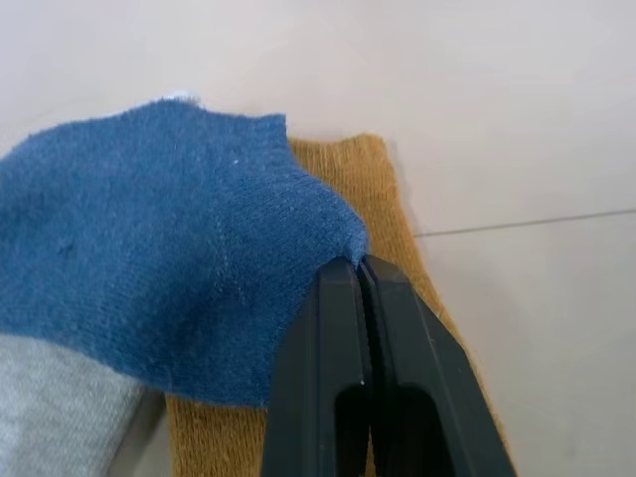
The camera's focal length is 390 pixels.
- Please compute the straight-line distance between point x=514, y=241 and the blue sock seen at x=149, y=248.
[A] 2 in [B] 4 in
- B
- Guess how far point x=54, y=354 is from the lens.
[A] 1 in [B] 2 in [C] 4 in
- C
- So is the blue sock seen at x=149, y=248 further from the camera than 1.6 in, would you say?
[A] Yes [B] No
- A
